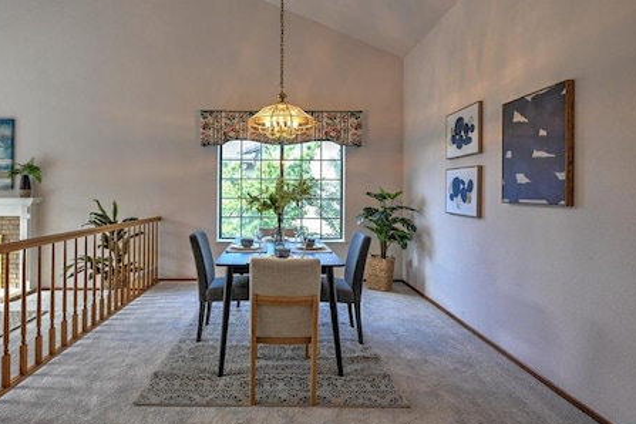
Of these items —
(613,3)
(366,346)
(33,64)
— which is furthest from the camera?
(33,64)

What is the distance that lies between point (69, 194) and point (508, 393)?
518 cm

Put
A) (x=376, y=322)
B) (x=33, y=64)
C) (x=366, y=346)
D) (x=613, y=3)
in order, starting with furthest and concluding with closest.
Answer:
(x=33, y=64) → (x=376, y=322) → (x=366, y=346) → (x=613, y=3)

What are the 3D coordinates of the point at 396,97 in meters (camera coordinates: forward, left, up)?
(5.62, -0.99, 1.49)

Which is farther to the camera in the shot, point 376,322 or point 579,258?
point 376,322

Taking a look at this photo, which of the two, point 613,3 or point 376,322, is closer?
point 613,3

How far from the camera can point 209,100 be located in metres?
5.35

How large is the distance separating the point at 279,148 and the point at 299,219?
981mm

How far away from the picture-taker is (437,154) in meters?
4.60

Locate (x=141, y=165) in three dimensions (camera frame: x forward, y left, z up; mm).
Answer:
(5342, 2284, 599)

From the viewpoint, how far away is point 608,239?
235cm

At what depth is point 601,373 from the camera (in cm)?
241

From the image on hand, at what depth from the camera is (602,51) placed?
7.68 feet

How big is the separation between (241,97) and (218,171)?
100 centimetres

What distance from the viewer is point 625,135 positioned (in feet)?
7.29

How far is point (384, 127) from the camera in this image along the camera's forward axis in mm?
5635

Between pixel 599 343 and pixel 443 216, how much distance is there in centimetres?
217

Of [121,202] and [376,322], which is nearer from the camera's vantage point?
[376,322]

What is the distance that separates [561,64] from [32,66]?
5763 millimetres

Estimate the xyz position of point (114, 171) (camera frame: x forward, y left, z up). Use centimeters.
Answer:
(532, 263, 53)

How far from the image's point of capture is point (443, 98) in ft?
14.5

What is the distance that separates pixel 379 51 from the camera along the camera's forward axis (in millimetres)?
5558

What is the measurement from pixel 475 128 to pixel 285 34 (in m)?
2.92
